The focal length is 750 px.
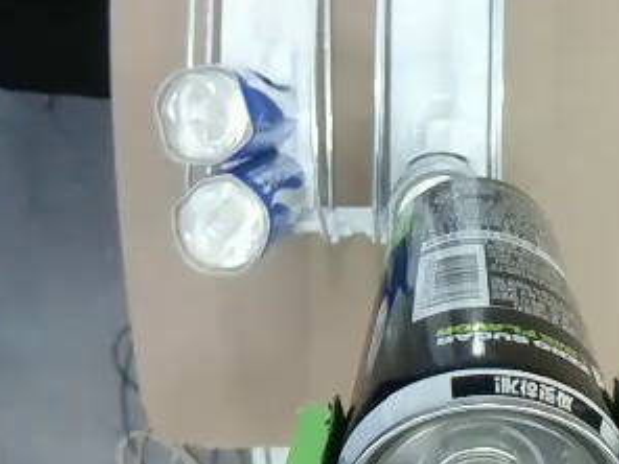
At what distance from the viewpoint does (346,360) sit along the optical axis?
0.54 meters

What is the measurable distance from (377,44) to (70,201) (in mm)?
1166

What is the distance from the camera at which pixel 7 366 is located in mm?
1605

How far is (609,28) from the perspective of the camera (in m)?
0.47

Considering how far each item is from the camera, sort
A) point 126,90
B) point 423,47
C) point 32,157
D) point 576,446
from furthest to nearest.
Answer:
point 32,157
point 126,90
point 423,47
point 576,446

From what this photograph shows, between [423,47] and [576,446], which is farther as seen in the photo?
[423,47]

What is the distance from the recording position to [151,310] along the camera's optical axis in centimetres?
55.1

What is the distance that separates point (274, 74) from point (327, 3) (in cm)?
5.9

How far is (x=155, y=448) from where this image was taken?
1.57m

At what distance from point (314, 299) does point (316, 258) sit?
0.099 ft

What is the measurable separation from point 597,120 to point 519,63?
0.217 feet

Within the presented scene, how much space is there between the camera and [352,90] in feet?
1.65

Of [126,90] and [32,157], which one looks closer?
[126,90]

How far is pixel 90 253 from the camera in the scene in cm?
152.9

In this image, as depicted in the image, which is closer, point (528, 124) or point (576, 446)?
point (576, 446)

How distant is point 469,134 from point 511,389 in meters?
0.39

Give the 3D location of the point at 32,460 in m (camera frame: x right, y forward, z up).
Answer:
(-0.658, 1.632, -0.519)

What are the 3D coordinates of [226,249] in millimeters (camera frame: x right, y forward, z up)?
(-43, 389, -9)

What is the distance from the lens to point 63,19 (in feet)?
3.33

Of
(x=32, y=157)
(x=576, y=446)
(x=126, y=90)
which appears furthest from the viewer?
(x=32, y=157)

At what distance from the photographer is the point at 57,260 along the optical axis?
60.83 inches

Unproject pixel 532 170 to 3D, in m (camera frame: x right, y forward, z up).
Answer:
(0.149, 0.493, 0.042)

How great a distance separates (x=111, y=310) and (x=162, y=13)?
43.86 inches
